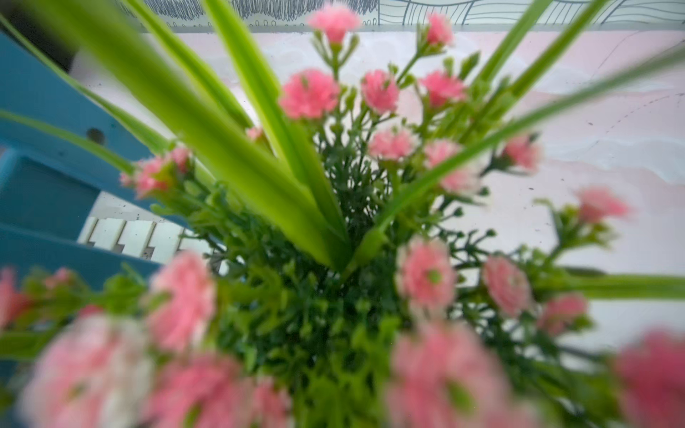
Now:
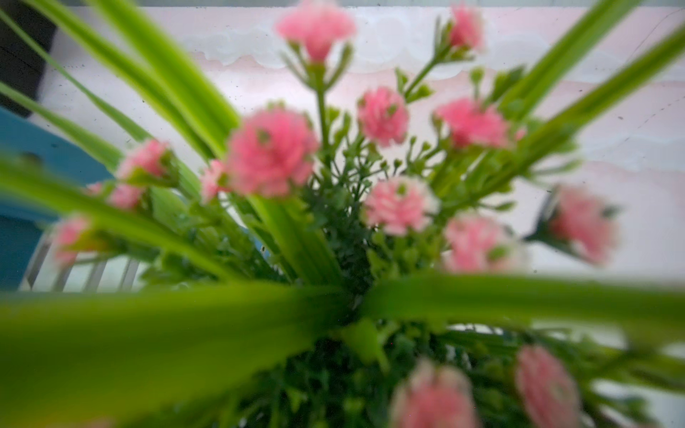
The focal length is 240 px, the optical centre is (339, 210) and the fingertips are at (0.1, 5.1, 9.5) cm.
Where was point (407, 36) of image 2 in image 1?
[397, 56]
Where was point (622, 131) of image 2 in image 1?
[592, 135]
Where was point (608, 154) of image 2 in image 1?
[581, 155]
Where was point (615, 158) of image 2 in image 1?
[588, 158]
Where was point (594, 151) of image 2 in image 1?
[569, 152]
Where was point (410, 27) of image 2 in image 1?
[401, 48]
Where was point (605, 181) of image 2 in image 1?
[581, 178]
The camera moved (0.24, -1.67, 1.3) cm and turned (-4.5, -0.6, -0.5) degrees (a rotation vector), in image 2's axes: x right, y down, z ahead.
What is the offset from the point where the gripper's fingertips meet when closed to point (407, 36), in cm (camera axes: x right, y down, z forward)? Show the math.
In image 1: (397, 56)
Lens distortion: small
Corrected for the turn = (397, 56) rotated by (4.5, 0.6, 0.5) degrees = (405, 28)
Parallax in y = 28 − 36 = -8 px, too small to triangulate
Depth ≈ 23.1 cm
Right of the camera ≈ 6.6 cm
Down from the camera ≈ -15.6 cm
Offset = (right, down, depth) − fingertips = (6.6, -15.6, 23.1) − (0.1, 5.1, 9.5) = (6.5, -20.7, 13.6) cm
Between the fingers? no
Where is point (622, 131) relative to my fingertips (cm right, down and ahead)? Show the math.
In image 1: (592, 135)
Lens distortion: small
Corrected for the turn = (592, 135) rotated by (4.5, 0.6, 0.5) degrees = (605, 115)
Parallax in x = 605 − 622 = -17 px
Pixels from centre = 605 − 339 = 266 px
Depth = (focal length × move right − pixels from centre × move ahead) ÷ parallax = (240 × 0.24 − 266 × 1.3) ÷ (-17) = (57.6 − 345.8) ÷ (-17) = -288.2 ÷ (-17) = 17.0 cm
Right of the camera ≈ 20.1 cm
Down from the camera ≈ -5.2 cm
Offset = (right, down, depth) − fingertips = (20.1, -5.2, 17.0) − (0.1, 5.1, 9.5) = (20.0, -10.3, 7.5) cm
Between the fingers? no
